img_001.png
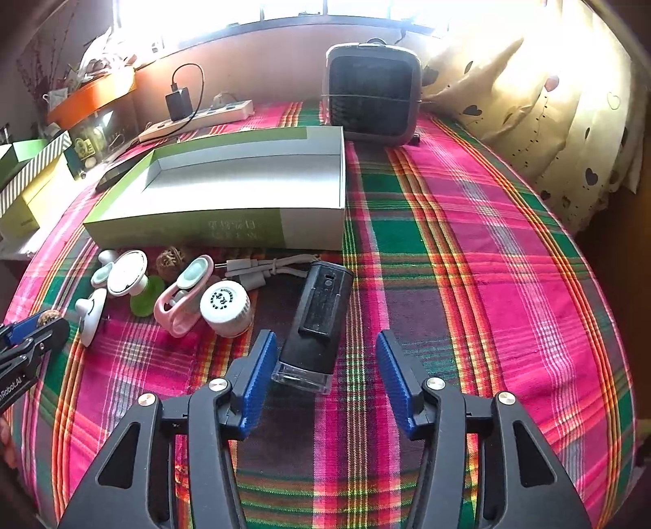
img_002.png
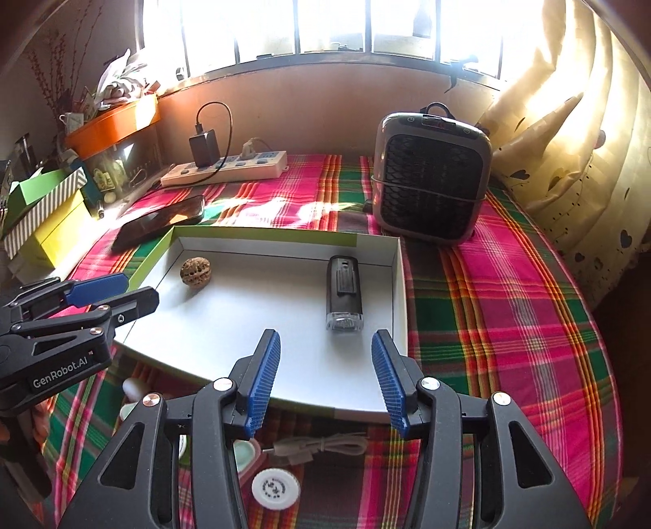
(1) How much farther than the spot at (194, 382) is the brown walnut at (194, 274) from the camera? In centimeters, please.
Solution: 5.8
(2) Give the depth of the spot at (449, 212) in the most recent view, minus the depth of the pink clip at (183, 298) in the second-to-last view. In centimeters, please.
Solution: 9.8
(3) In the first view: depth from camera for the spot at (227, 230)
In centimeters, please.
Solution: 15.4
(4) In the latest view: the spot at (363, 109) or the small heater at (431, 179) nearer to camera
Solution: small heater at (431, 179)
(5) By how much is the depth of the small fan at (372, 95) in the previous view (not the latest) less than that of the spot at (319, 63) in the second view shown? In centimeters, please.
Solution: 13.4
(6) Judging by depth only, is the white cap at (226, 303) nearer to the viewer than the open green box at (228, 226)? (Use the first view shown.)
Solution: yes
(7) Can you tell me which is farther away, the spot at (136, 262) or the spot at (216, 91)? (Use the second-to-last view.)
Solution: spot at (216, 91)
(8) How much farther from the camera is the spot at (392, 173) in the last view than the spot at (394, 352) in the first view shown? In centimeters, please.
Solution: 12.7
